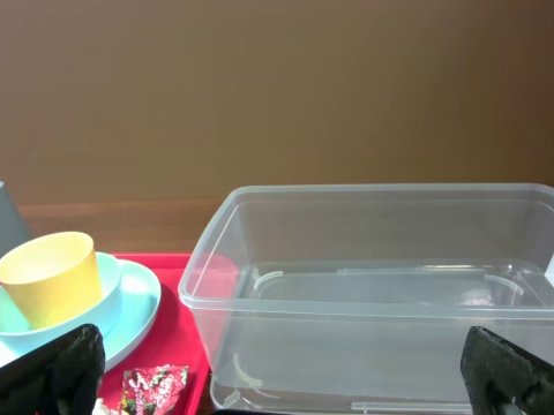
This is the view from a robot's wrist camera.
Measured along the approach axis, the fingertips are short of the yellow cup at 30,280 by 16.2 centimeters.
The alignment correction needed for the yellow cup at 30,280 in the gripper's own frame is 19.5 centimeters to the left and 9.9 centimeters down.
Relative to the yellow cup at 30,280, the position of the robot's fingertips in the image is lower.
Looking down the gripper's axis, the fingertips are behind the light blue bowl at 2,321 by 16.9 centimeters.
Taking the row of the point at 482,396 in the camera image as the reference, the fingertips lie above it.
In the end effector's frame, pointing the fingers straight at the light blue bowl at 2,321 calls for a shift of 23.6 centimeters to the left and 14.6 centimeters down.
